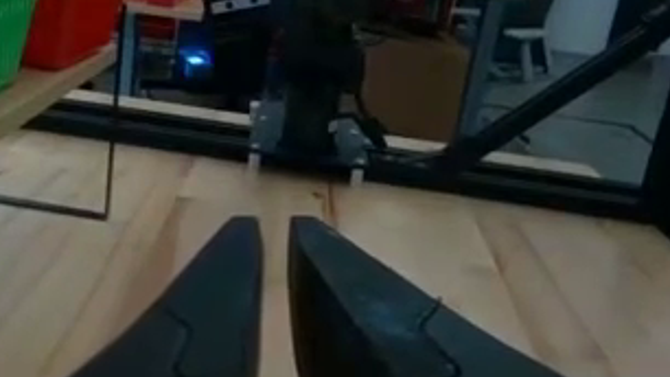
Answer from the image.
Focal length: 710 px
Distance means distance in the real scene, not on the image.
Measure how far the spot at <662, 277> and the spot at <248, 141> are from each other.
16.1 inches.
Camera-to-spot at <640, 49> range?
28.6 inches.
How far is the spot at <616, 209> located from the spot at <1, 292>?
24.5 inches.
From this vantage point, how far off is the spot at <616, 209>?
31.5 inches.
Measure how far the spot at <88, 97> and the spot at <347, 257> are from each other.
31.7 inches.
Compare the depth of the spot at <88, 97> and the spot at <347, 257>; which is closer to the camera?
The spot at <347, 257>.
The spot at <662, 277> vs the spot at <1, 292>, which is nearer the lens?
The spot at <1, 292>.
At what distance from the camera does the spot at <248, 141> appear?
30.4 inches.
